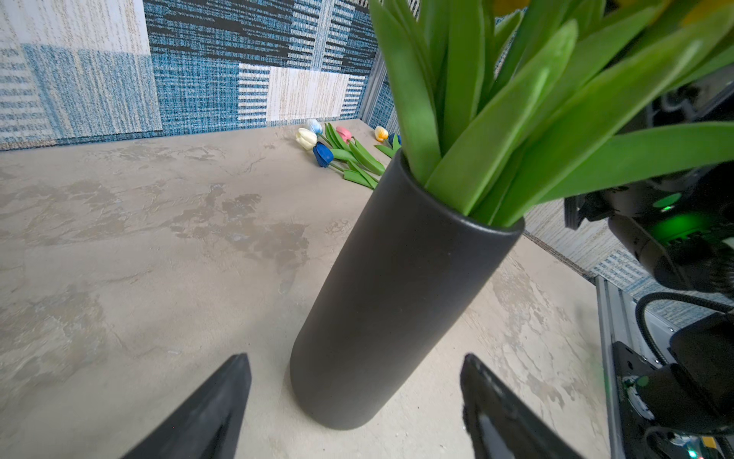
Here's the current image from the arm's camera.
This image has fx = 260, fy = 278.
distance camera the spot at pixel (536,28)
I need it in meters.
Around 0.08 m.
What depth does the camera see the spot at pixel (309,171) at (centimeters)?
Around 50 cm.
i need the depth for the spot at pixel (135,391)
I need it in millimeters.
Around 199 mm.
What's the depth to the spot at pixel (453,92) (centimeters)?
Around 10 cm.
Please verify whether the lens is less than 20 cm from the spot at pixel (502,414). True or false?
True.
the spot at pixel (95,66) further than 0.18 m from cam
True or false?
True.
